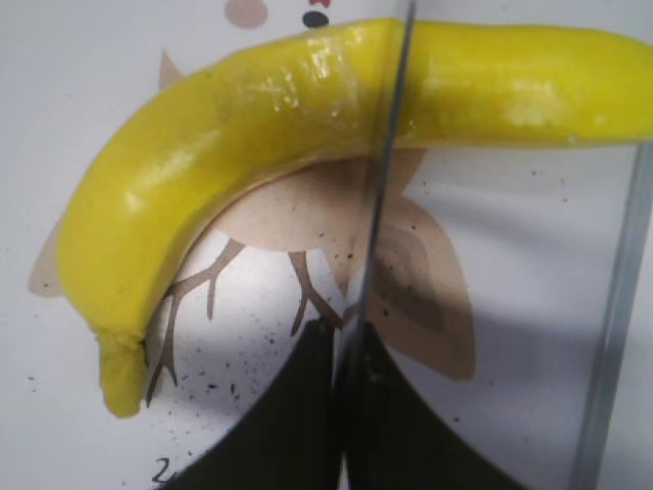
> Which has the larger distance to the camera, the spot at column 17, row 312 or the banana seen at column 236, row 134? Format: JSON
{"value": "spot at column 17, row 312"}
> Which has the larger distance to the camera, the blade seen at column 393, row 134 or the spot at column 368, row 162? Format: JSON
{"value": "spot at column 368, row 162"}
> Which has the larger distance to the camera, the spot at column 39, row 337 or the spot at column 288, row 442? Format: JSON
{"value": "spot at column 39, row 337"}
> Which has the larger distance to the camera, the spot at column 451, row 159 or the spot at column 516, row 99? Format: JSON
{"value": "spot at column 451, row 159"}
> Camera-to-spot at column 427, row 118 range (meters)? Format: JSON
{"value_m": 0.117}
> Estimate how far the spot at column 427, row 118 lies from the blade seen at column 393, row 134 in the physical scene. In meters, please. Format: JSON
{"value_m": 0.009}
> The spot at column 368, row 162 from the spot at column 17, row 312, distance (meters)? Format: JSON
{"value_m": 0.108}
